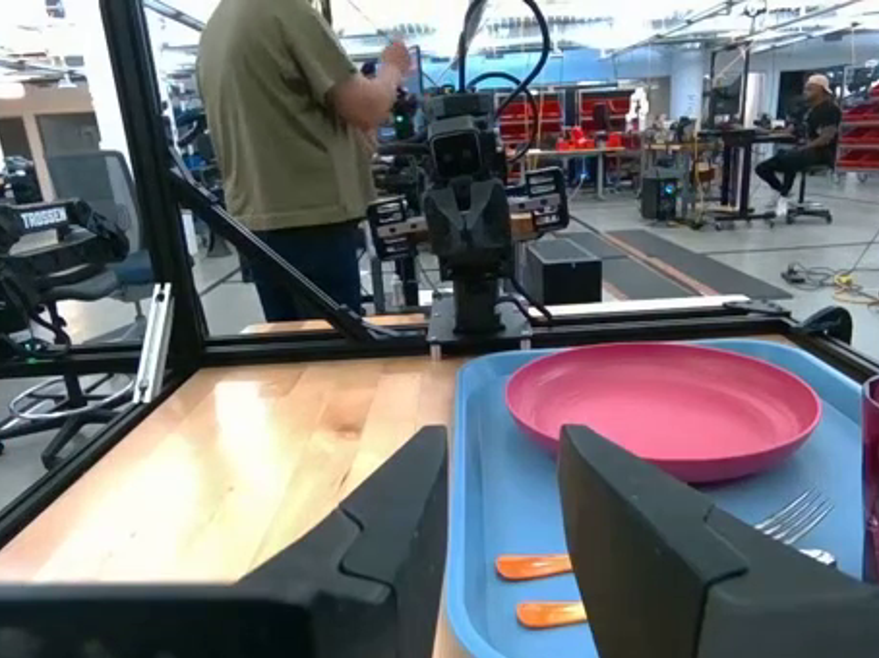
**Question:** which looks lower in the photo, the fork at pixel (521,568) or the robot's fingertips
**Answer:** the fork at pixel (521,568)

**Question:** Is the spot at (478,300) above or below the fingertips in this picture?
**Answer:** above

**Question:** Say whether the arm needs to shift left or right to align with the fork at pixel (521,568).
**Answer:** right

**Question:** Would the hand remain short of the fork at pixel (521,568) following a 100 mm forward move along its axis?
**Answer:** yes

